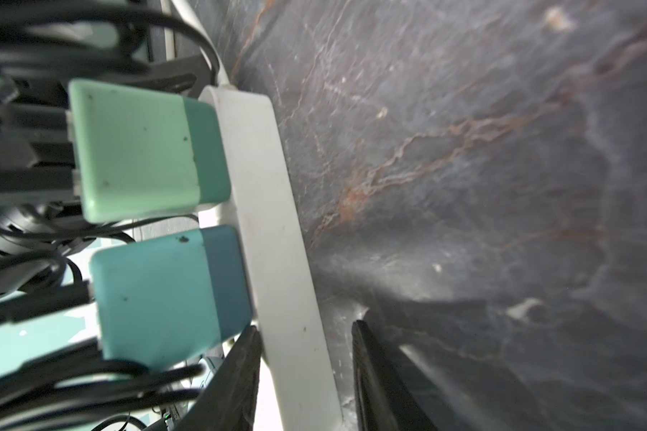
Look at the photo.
To nudge the teal charger with the gripper, which way should the gripper head, right or left, from the camera's view?
Answer: Left
Suppose someone nudged the teal charger closer to the gripper. In the camera's view, would it shift right or left?
Answer: Right
Which side, left or right, should the arm veer to avoid clipping the green adapter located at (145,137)?
Answer: Right
